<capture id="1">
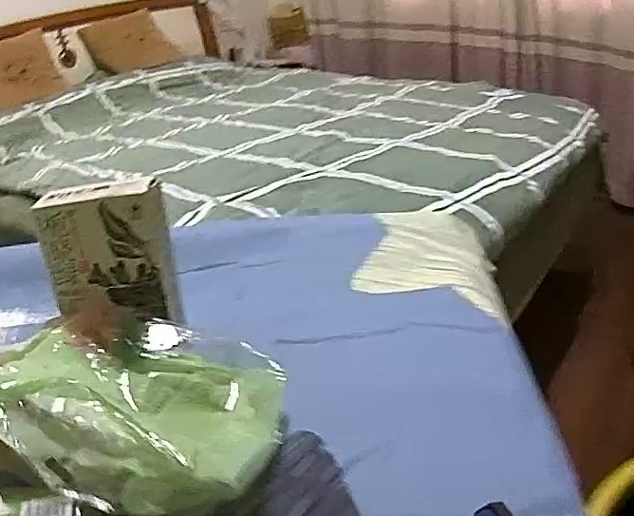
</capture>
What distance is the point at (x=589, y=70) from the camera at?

261 cm

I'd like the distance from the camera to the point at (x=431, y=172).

126 cm

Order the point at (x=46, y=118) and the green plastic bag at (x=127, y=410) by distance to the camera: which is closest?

the green plastic bag at (x=127, y=410)

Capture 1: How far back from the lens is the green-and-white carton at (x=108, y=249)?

33 cm

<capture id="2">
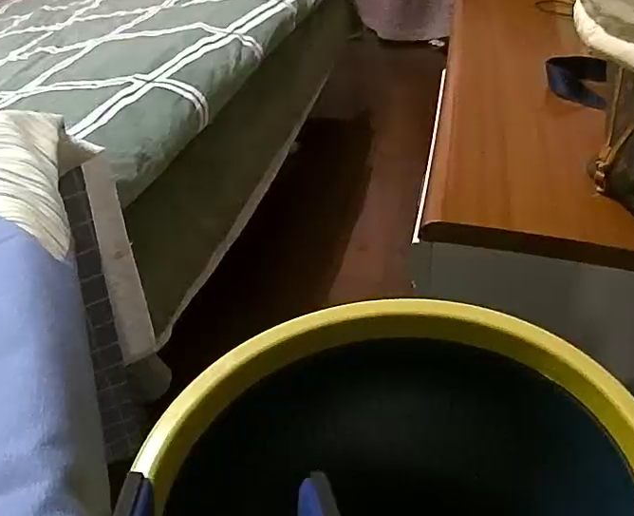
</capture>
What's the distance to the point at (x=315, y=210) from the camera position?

182 cm

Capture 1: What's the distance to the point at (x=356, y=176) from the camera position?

125 cm

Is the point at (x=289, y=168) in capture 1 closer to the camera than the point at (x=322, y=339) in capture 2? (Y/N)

N

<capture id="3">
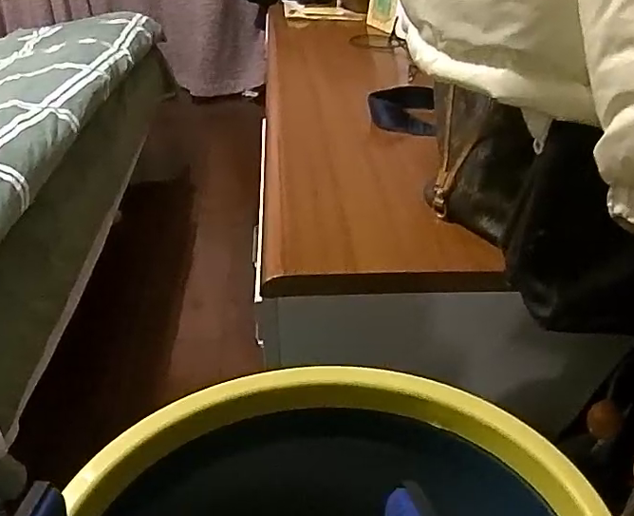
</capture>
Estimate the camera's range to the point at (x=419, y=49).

34 cm

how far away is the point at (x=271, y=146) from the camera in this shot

81 cm

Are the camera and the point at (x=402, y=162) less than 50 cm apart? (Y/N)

N

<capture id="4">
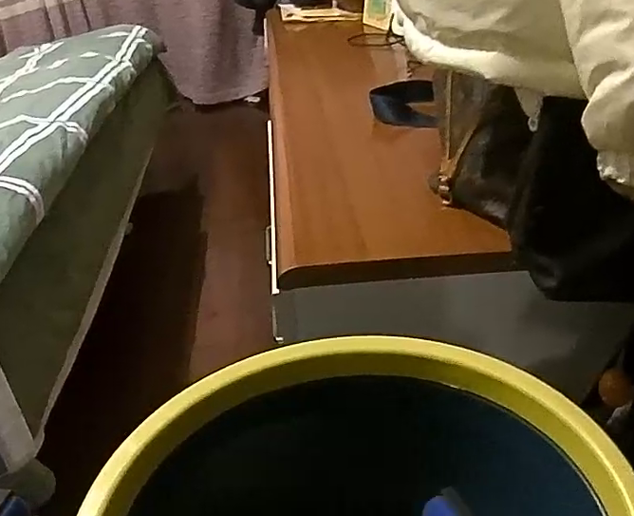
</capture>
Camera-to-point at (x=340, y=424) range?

29 cm

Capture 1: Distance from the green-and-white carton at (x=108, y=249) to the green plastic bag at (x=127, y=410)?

12 cm

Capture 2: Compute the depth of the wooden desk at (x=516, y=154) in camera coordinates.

66 cm

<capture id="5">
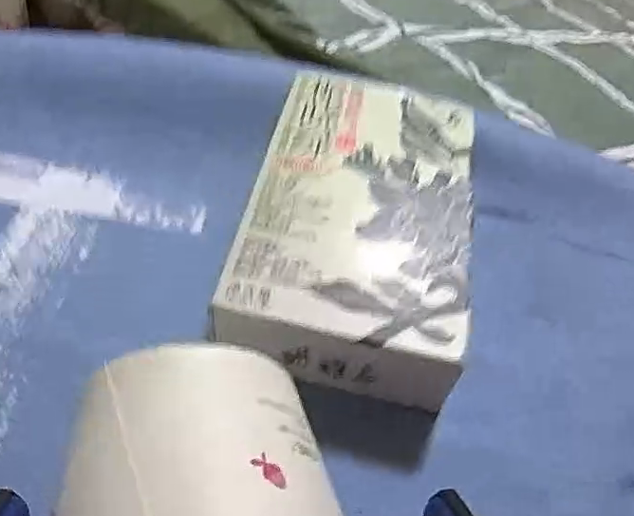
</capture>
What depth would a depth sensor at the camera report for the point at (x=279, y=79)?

27 cm

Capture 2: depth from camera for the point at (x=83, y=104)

91 cm

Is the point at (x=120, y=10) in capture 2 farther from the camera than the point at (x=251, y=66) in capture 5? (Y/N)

Y

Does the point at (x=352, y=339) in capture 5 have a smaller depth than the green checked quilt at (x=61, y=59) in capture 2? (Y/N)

Y

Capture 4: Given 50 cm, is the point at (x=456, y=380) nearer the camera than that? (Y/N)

Y

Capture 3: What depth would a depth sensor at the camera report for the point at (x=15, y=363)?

83 cm

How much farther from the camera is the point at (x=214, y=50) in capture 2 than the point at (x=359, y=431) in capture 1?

77 cm

